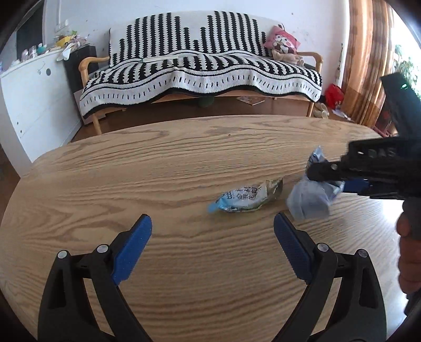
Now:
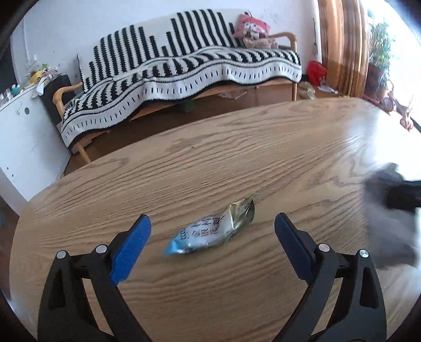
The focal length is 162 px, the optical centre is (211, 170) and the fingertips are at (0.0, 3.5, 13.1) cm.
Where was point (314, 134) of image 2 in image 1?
[326, 147]
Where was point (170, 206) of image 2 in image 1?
[209, 176]
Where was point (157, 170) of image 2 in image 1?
[195, 146]
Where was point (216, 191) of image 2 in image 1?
[250, 171]
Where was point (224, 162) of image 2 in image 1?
[255, 151]
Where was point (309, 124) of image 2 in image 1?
[323, 139]
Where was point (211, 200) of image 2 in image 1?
[245, 177]
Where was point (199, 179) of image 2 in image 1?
[235, 160]
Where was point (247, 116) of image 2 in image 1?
[273, 121]
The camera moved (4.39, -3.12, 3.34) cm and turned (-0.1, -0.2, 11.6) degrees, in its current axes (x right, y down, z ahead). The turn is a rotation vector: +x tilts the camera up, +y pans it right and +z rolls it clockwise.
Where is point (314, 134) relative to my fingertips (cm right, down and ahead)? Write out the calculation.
In image 1: (326, 147)
Lens distortion: too large to triangulate
Depth by eye: about 21.7 cm
Right of the camera: about 16.5 cm
Down from the camera: about -5.8 cm
Offset = (right, down, depth) - fingertips = (16.5, -5.8, 21.7) - (0.0, 3.5, 13.1) = (16.5, -9.3, 8.6) cm
Between the fingers? no
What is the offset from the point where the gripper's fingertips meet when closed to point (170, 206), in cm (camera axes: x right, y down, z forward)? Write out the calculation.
In image 1: (209, 176)
Lens distortion: small
Corrected for the turn = (209, 176) rotated by (0.1, 0.2, -11.6) degrees = (211, 176)
Parallax in x = 211 - 170 = 41 px
Pixels from centre = 211 - 211 = 0 px
Depth = (focal length * move right - pixels from centre * move ahead) / parallax = (162 * 4.39 - 0 * 3.34) / 41 = (711.18 - 0) / 41 = 711.18 / 41 = 17.3 cm
Right of the camera = (x - centre x) * depth / focal length = (170 - 211) * 17.3 / 162 = -4.4 cm
Down from the camera = (y - centre y) * depth / focal length = (206 - 170) * 17.3 / 162 = 3.8 cm
Offset = (right, down, depth) - fingertips = (-4.4, 3.8, 17.3) - (0.0, 3.5, 13.1) = (-4.4, 0.3, 4.2) cm
Between the fingers? no
